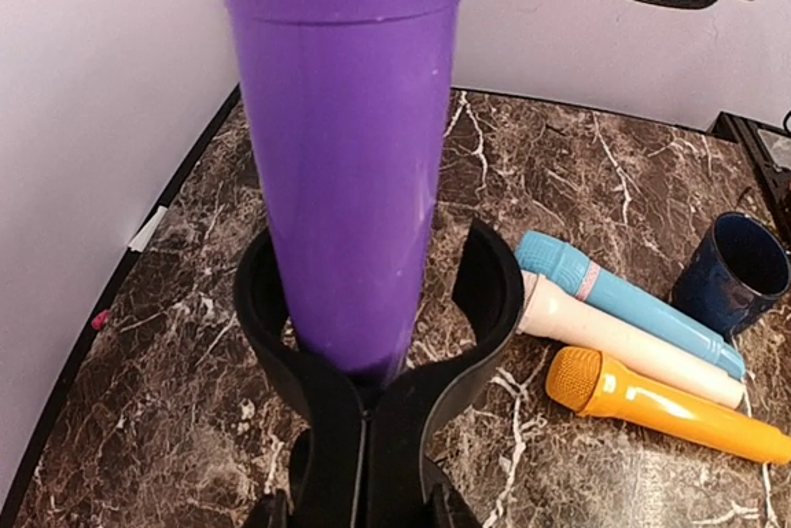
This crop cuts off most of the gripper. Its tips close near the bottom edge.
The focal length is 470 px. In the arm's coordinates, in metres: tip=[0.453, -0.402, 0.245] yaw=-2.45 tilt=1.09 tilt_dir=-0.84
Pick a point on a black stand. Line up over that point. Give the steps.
Black stand: at (381, 521)
Where the gripper would land: (360, 513)
Gap right in the picture ≈ 0.005 m
Gap up in the picture ≈ -0.004 m
Picture right, in the arm's axes = (cos(yaw), sin(yaw)) = (cos(-2.45), sin(-2.45)) = (-0.770, -0.638)
Picture up, in the arm's axes = (-sin(yaw), cos(yaw)) = (0.638, -0.770)
Move = gap right × picture right + gap up × picture up = 0.005 × (-0.770, -0.638) + (-0.004) × (0.638, -0.770) = (-0.006, 0.000) m
Target = tip + move = (0.453, -0.402) + (-0.006, 0.000) = (0.447, -0.402) m
Length of the move = √((-0.006)² + 0.000²) = 0.006 m
Lined up already (within 0.02 m)? 0.006 < 0.02, so yes
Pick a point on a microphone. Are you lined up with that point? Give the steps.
Microphone: at (545, 255)
Where the gripper would land: (360, 513)
Gap right in the picture ≈ 0.139 m
Gap up in the picture ≈ 0.211 m
Picture right, in the arm's axes = (cos(yaw), sin(yaw)) = (cos(-2.45), sin(-2.45)) = (-0.770, -0.638)
Picture up, in the arm's axes = (-sin(yaw), cos(yaw)) = (0.638, -0.770)
Move = gap right × picture right + gap up × picture up = 0.139 × (-0.770, -0.638) + 0.211 × (0.638, -0.770) = (0.028, -0.251) m
Target = tip + move = (0.453, -0.402) + (0.028, -0.251) = (0.481, -0.653) m
Length of the move = √(0.028² + (-0.251)²) = 0.253 m
Lined up (within 0.02 m)? 0.253 ≥ 0.02, so no
